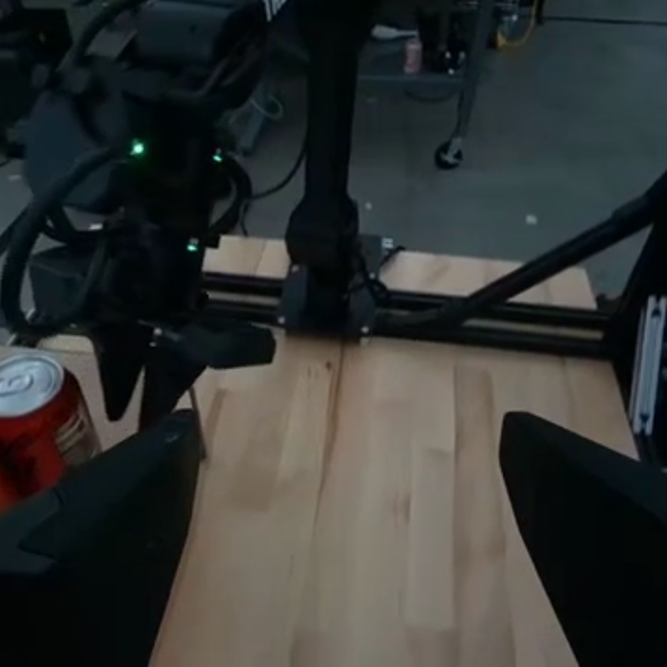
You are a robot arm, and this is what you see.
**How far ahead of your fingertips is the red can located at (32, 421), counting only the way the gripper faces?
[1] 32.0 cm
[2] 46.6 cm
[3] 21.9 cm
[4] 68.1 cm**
3

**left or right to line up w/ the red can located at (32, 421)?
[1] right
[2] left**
2

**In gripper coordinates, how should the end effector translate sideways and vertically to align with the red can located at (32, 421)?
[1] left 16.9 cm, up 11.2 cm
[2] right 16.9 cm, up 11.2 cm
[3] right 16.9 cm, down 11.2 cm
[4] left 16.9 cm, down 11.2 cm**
4

